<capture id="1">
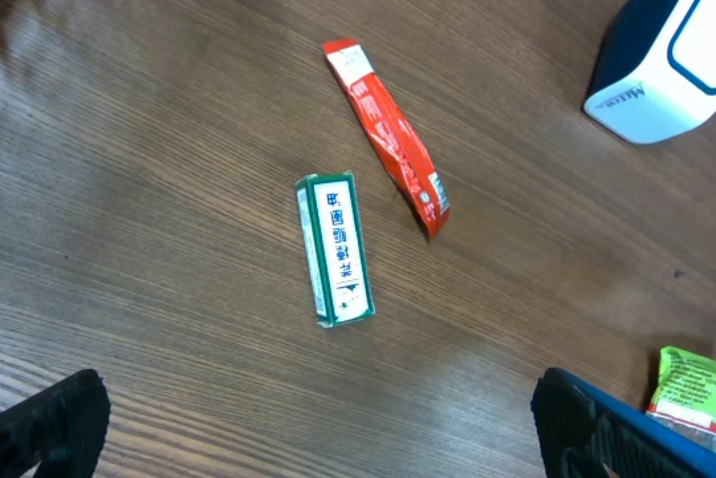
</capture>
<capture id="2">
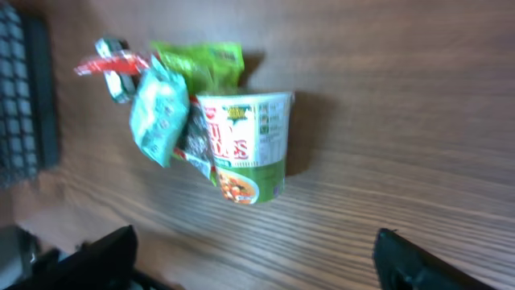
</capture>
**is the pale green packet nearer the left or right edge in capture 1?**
right

